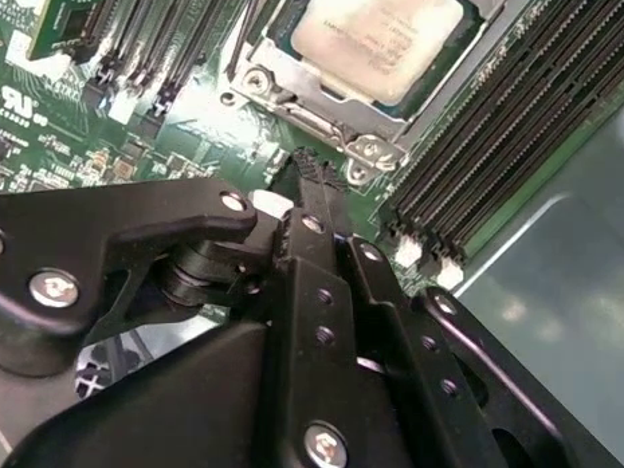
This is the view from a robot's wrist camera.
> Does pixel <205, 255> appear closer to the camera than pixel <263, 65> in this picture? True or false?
true
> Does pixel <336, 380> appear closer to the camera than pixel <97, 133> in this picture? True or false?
true
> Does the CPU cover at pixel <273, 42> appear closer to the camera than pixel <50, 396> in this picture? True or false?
false
